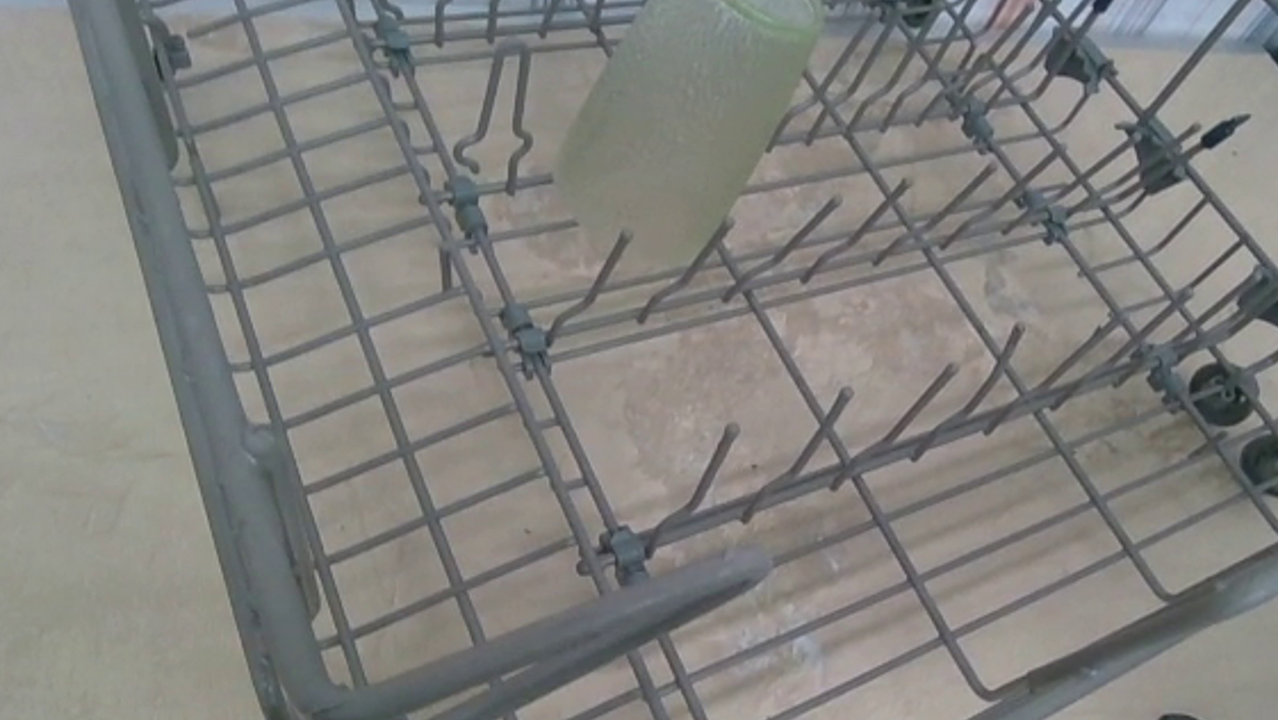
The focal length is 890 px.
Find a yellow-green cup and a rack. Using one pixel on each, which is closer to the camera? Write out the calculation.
Yellow-green cup: at (684, 92), depth ≈ 33.3 cm
Rack: at (226, 491), depth ≈ 10.9 cm
Compare the depths: 10.9 < 33.3
Closer to the camera: rack
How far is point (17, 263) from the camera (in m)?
0.38
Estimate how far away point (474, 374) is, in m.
0.40
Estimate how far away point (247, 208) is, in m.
0.41
